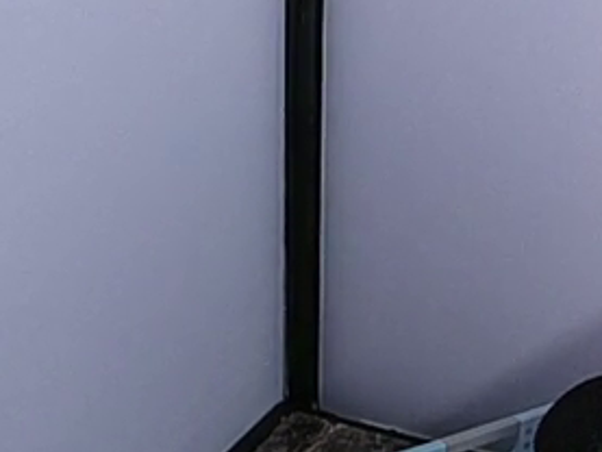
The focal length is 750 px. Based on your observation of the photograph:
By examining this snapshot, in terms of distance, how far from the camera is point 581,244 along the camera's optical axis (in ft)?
2.240

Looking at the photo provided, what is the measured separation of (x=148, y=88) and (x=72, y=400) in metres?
0.248

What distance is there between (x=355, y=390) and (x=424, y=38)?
0.409 m

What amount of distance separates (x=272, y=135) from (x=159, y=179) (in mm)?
182

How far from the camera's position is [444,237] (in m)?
0.751

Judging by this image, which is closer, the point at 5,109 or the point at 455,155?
the point at 5,109

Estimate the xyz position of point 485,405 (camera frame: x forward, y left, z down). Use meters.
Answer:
(0.779, -0.201, 0.194)

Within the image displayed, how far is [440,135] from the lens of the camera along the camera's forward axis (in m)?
0.724

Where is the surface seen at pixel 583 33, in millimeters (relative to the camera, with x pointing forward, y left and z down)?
(630, -252, -179)

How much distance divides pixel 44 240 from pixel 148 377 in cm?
17.8

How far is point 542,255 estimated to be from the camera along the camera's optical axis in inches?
27.75

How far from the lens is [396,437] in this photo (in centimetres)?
77.1

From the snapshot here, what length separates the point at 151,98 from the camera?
0.581 metres

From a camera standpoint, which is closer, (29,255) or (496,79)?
(29,255)

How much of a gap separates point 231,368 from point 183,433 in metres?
0.092

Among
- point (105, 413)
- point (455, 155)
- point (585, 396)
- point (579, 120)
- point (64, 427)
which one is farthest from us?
point (455, 155)

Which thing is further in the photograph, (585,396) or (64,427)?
(64,427)

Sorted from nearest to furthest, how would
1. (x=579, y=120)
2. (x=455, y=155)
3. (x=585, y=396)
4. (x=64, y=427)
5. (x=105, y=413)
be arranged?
(x=585, y=396)
(x=64, y=427)
(x=105, y=413)
(x=579, y=120)
(x=455, y=155)

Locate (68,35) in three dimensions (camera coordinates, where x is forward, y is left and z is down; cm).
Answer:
(49.1, 16.1, -13.3)

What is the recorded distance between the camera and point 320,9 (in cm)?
74.4

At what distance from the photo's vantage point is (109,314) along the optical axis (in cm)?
56.8

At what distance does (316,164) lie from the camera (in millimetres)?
788

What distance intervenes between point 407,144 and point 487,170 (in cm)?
8.6
